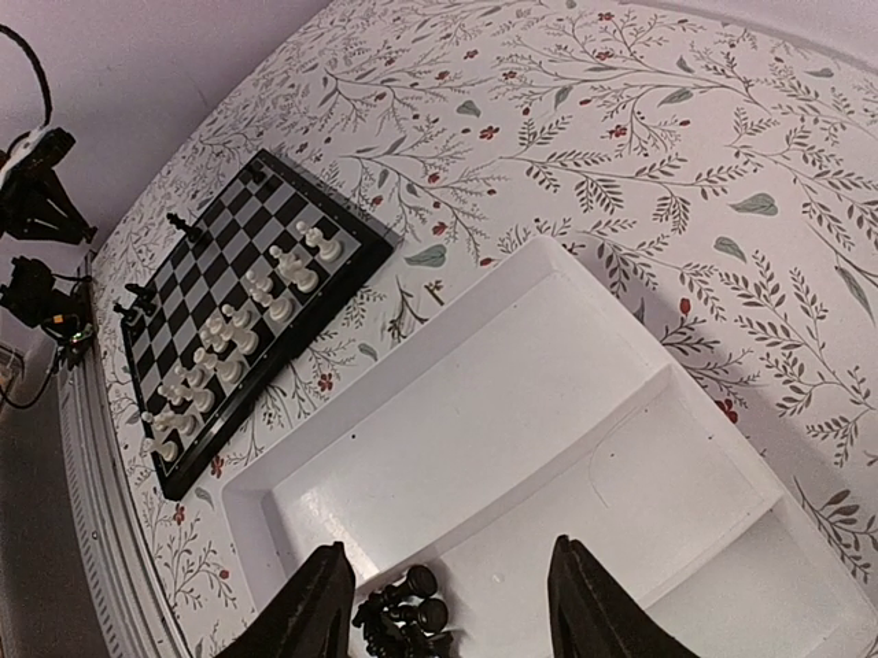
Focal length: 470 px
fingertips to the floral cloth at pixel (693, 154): 17.1 cm right, 7.7 cm up, 23.2 cm forward
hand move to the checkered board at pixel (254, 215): 18.6 cm left, 0.2 cm up, 37.8 cm forward
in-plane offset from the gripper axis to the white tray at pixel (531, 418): 4.8 cm right, 6.3 cm down
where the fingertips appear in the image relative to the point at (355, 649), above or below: above
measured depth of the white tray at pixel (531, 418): 24.5 cm
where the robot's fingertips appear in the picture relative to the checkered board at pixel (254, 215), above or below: below
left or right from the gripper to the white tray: right
